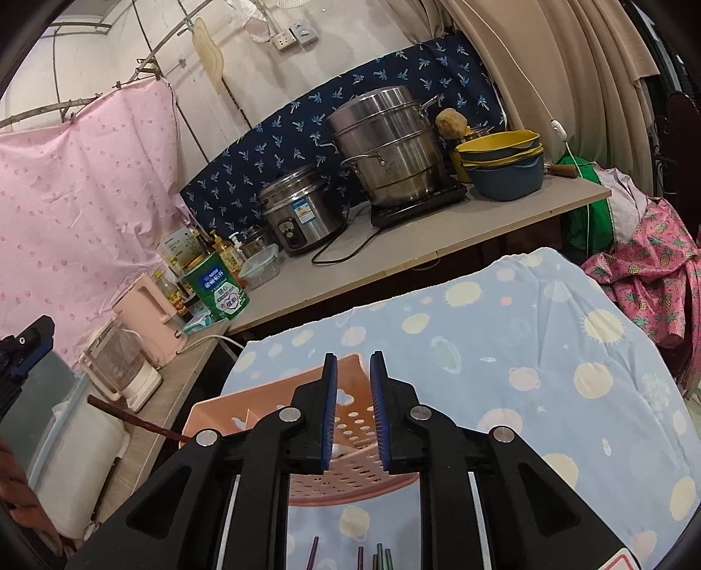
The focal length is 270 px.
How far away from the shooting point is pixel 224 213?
1.151 meters

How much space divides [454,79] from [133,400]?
1.417m

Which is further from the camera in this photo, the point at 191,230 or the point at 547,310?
the point at 191,230

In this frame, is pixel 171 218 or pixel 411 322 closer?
pixel 411 322

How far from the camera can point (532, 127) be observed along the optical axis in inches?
26.76

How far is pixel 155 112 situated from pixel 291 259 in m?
1.037

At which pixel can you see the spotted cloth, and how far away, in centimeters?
(548,351), 25.9 centimeters

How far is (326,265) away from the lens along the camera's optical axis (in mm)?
727

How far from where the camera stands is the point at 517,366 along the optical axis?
0.269 meters

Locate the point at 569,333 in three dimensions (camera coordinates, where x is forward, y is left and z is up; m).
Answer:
(0.258, -0.272, -0.048)

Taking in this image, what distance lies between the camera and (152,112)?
0.789 m

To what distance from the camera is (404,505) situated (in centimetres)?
20.1

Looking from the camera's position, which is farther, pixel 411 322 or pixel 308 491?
pixel 411 322

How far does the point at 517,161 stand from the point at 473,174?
0.130 m

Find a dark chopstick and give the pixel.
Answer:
(136, 422)

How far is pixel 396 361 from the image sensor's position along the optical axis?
37.0 cm

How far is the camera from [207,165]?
1.091m

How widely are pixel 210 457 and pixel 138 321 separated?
0.766m

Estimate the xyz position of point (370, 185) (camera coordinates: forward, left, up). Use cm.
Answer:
(70.9, -5.0, 30.2)
